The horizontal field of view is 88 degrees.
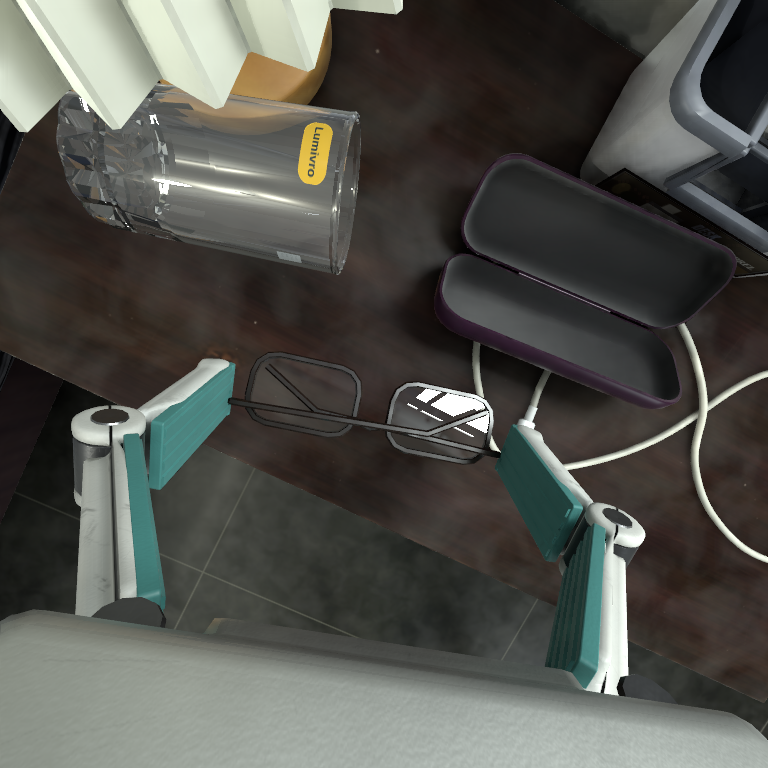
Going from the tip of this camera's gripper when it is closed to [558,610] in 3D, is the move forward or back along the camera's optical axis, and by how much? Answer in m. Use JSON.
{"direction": "back", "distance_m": 0.062}

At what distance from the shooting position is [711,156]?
0.546 ft

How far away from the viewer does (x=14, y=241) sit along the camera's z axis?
22.2 cm

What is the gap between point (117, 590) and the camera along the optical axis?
6.9 centimetres

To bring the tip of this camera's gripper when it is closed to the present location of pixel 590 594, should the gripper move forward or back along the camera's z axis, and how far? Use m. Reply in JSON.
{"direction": "back", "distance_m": 0.080}

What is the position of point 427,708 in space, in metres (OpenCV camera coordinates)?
(0.005, 0.036, 0.044)

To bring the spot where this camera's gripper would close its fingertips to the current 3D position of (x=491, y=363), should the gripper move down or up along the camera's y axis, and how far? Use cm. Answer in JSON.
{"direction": "up", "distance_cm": 3.1}

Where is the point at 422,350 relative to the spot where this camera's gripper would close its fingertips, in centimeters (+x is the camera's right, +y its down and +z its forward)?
(2.9, -3.9, 7.2)

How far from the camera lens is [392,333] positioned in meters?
0.241

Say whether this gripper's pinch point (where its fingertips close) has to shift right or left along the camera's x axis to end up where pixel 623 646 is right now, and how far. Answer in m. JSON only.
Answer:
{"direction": "right", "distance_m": 0.058}

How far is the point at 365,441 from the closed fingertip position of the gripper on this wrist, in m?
0.079

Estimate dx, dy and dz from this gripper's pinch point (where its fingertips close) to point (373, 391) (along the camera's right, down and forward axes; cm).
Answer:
(-0.1, -1.3, 7.3)

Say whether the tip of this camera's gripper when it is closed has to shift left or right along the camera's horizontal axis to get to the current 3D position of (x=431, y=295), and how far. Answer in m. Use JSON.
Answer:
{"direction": "right", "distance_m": 0.034}

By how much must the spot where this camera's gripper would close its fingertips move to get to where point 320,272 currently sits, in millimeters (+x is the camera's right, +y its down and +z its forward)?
(-33, -84, 62)

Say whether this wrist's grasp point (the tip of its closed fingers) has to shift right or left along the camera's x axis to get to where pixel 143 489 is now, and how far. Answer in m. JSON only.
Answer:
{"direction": "left", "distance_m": 0.049}

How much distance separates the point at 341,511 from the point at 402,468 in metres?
0.513

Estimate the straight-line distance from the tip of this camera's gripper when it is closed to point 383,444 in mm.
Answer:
80

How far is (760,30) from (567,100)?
0.082m

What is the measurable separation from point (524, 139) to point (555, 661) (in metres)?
0.254

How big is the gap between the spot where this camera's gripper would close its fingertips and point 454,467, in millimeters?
103
